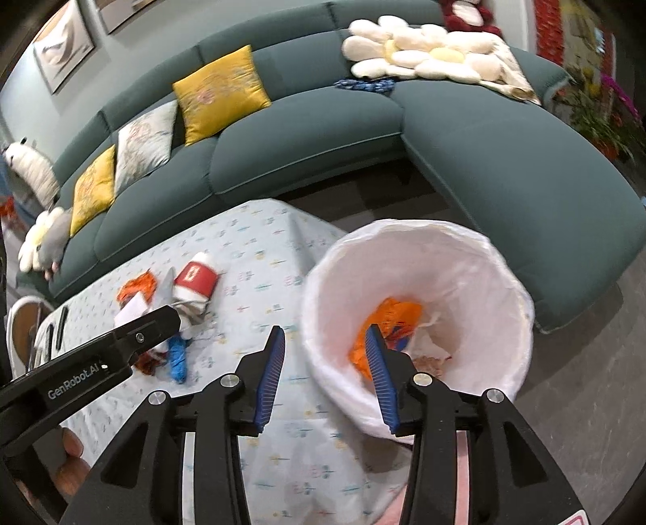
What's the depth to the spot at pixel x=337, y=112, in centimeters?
72.4cm
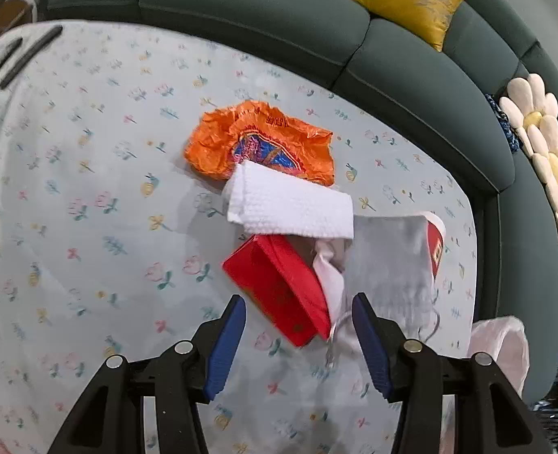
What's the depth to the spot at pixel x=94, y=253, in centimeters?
15.9cm
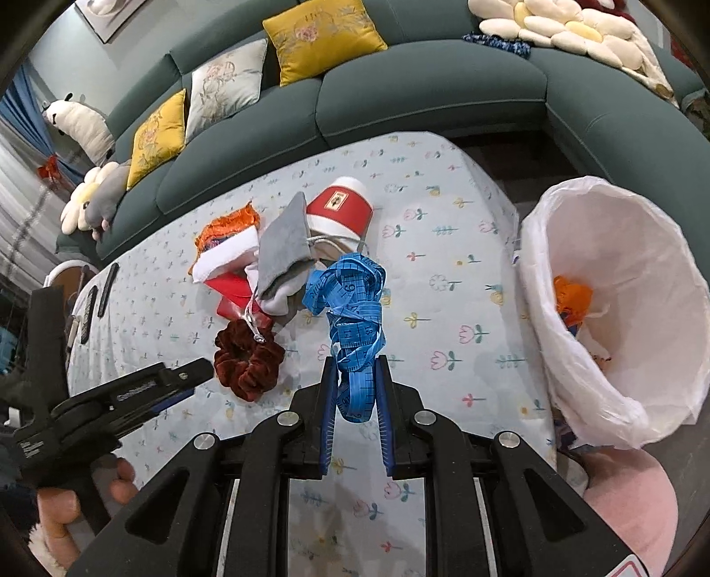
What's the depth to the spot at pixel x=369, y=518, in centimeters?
16.3cm
